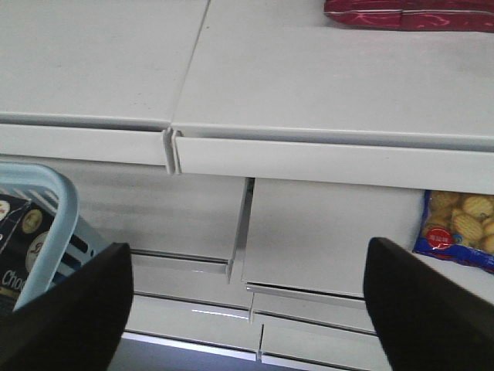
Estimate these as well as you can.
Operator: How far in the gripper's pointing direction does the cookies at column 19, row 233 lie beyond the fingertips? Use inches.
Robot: 6.3 in.
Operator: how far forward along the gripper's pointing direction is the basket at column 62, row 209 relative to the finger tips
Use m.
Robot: 0.166 m.
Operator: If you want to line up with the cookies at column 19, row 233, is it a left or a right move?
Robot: Left.
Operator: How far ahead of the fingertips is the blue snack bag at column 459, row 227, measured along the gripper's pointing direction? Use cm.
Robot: 30.5 cm.
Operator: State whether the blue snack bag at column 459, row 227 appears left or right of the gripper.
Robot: Right.
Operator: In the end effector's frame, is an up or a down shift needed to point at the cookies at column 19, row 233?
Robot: Down.
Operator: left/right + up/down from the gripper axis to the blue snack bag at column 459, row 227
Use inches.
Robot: Right: 10.2 in, then down: 6.1 in.
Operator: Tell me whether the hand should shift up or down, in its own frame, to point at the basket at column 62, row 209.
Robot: Down.
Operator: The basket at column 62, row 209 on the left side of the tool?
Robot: Yes.
